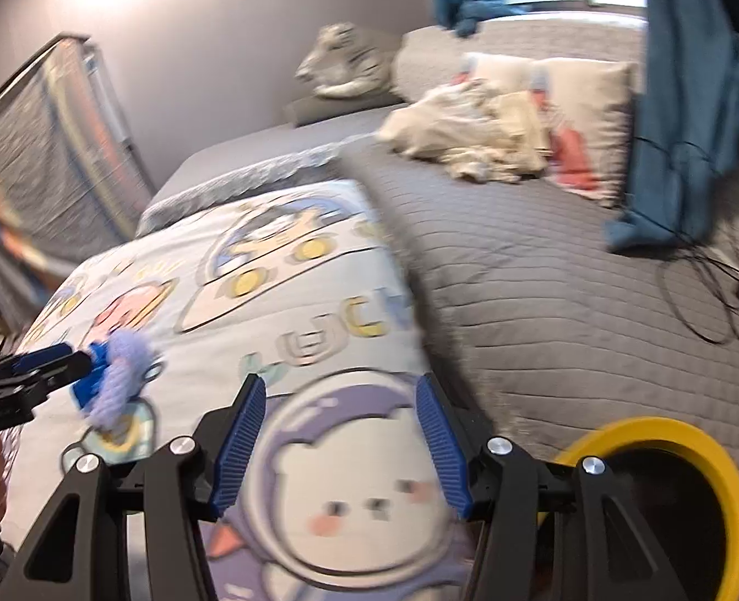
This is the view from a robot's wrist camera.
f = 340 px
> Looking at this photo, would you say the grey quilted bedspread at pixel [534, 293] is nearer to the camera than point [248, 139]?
yes
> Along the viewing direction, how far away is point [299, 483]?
Roughly 19.6 centimetres from the viewpoint.
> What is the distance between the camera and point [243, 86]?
It's roughly 180.7 centimetres from the lens.
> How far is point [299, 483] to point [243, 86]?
About 236.0 centimetres.
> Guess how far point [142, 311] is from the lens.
Its depth is about 39.0 centimetres.
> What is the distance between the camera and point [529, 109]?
About 74.0 centimetres.
